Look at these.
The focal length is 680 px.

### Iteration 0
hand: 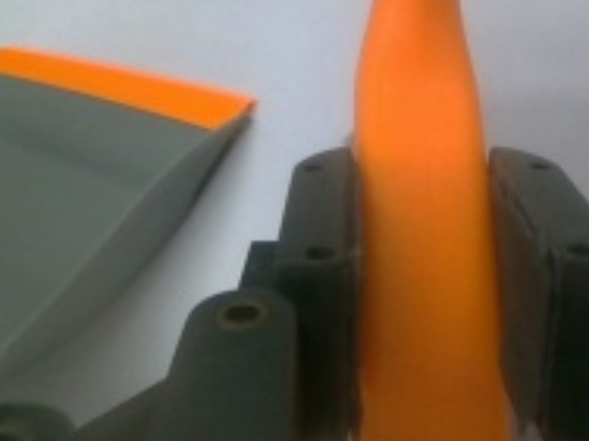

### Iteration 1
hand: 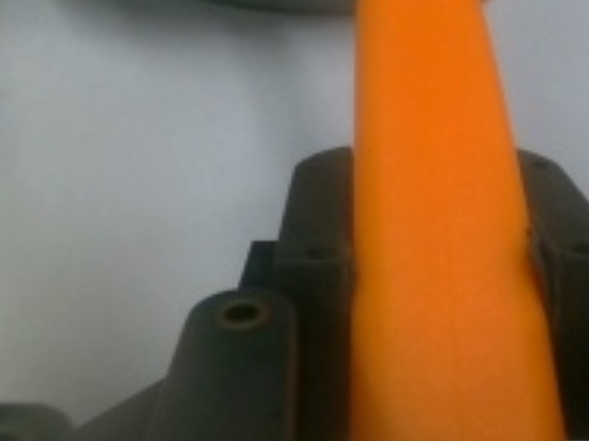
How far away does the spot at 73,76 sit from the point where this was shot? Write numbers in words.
two hundred twenty-five millimetres

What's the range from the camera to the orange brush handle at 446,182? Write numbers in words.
eighty-eight millimetres

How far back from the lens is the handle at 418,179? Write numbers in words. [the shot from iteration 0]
ninety-one millimetres

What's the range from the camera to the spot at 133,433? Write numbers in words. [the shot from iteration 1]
seventy-one millimetres

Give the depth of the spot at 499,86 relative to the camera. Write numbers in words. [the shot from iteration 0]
one hundred seventy millimetres

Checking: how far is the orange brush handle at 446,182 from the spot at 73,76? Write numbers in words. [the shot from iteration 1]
one hundred seventy millimetres

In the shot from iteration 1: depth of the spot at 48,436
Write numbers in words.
sixty-four millimetres

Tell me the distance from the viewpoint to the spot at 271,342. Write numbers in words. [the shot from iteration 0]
sixty-eight millimetres

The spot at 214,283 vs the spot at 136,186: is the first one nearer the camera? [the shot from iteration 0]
yes

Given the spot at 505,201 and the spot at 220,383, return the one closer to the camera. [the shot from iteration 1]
the spot at 220,383

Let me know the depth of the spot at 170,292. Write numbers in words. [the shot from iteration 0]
two hundred nine millimetres

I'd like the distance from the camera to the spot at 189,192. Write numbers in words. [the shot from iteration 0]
two hundred eleven millimetres

